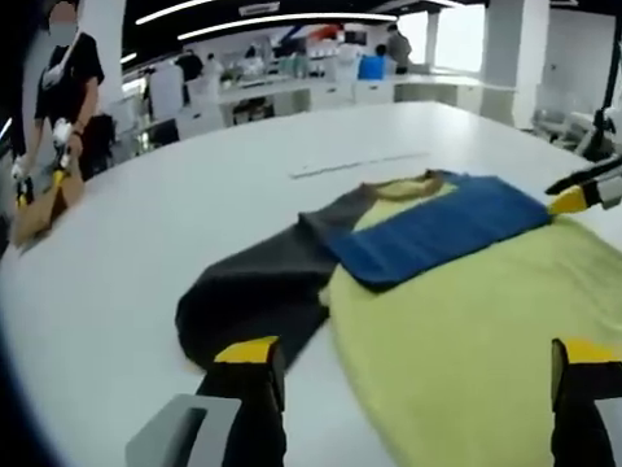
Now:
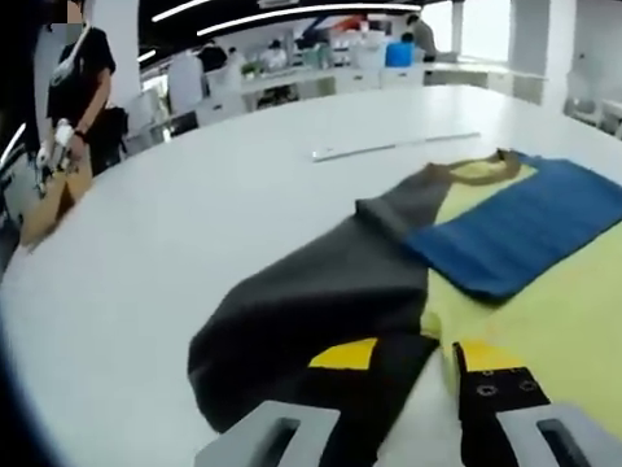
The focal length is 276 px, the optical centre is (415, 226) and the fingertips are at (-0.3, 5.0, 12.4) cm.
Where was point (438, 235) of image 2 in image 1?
[351, 239]
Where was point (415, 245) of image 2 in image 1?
[332, 246]
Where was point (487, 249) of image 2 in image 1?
[386, 251]
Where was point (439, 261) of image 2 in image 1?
[346, 258]
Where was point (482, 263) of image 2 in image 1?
[378, 261]
